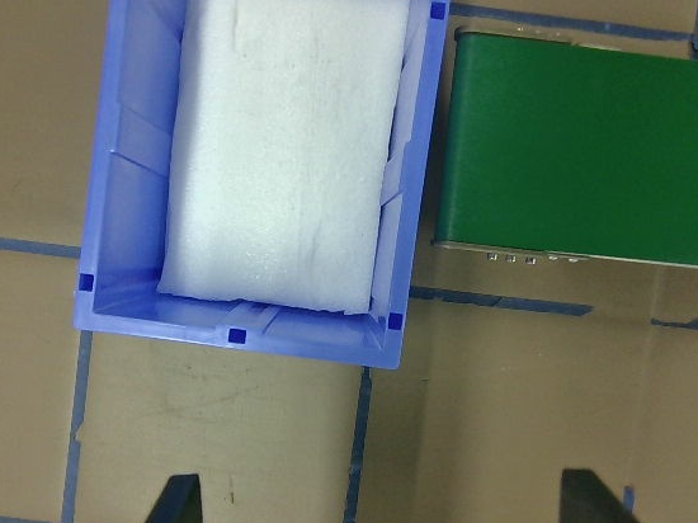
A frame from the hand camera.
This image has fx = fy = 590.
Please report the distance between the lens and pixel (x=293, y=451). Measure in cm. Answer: About 49.8 cm.
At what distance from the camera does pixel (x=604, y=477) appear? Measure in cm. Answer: About 51.2 cm.
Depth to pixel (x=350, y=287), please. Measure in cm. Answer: About 46.5 cm.
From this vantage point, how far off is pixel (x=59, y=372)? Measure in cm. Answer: About 48.8 cm.
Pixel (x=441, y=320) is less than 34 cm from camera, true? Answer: No.
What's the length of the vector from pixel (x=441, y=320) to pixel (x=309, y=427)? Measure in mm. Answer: About 145 mm.
